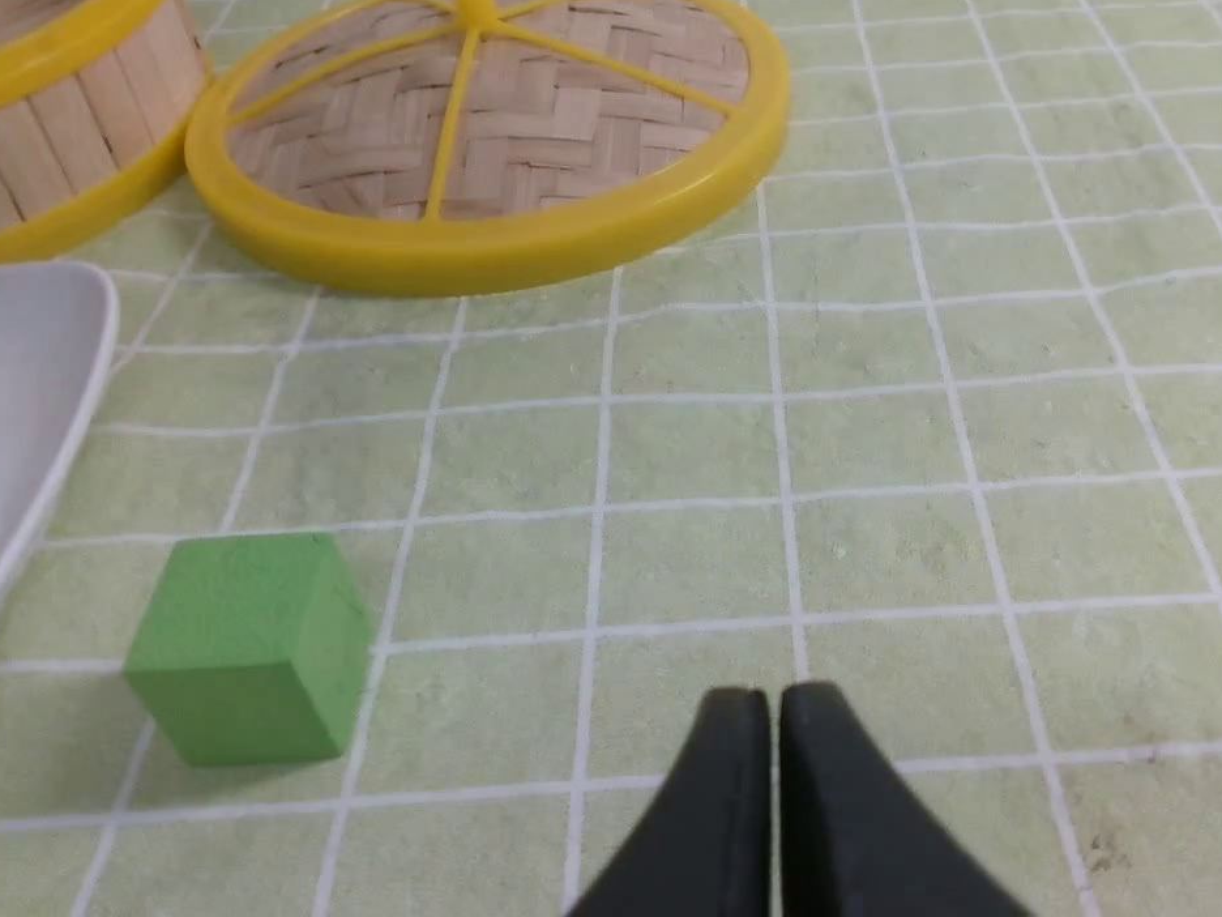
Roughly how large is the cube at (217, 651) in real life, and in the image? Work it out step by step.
True size: about 5.0 cm
Endpoints: (128, 656), (370, 644)
Apparent size = sqrt((370 - 128)^2 + (656 - 644)^2) = 242 px
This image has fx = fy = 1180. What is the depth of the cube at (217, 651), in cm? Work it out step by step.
Distance = focal length * true size / apparent size = 1180 * 5.0 / 242 = 24.4 cm
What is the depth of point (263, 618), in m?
0.24
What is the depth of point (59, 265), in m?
0.35
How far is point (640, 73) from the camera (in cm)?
42.4
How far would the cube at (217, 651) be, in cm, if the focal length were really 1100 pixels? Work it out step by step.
Distance = focal length * true size / apparent size = 1100 * 5.0 / 242 = 22.7 cm
